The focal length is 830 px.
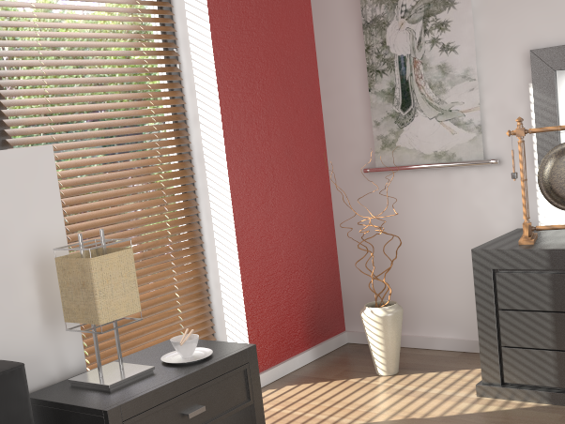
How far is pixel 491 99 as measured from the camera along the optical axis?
3752mm

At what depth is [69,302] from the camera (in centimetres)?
263

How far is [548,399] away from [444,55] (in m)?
1.60

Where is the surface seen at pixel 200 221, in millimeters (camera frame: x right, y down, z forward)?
(-377, 46, 3817)

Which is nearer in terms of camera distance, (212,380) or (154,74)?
(212,380)

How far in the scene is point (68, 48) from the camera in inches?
130

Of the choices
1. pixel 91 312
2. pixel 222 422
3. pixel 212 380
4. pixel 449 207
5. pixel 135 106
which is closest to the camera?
pixel 91 312

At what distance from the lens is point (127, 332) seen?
3.39 meters

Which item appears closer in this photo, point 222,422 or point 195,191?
point 222,422

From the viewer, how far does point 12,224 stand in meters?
2.66

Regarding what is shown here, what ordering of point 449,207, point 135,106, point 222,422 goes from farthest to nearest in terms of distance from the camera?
point 449,207, point 135,106, point 222,422

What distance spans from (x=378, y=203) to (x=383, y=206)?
0.10 ft

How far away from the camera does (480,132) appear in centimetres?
379

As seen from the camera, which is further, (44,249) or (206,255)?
(206,255)

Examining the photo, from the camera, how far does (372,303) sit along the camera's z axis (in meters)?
3.83

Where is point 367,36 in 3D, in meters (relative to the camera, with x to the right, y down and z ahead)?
(0.41, -0.85, 4.05)

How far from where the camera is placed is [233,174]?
3.70 meters

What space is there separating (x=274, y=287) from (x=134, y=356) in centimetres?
110

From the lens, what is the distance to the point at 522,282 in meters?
3.20

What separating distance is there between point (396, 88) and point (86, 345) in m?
1.88

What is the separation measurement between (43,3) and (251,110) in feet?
3.49

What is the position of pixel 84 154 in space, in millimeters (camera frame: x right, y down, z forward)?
(-772, -225, 3259)

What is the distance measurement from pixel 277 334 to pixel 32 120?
1540 millimetres
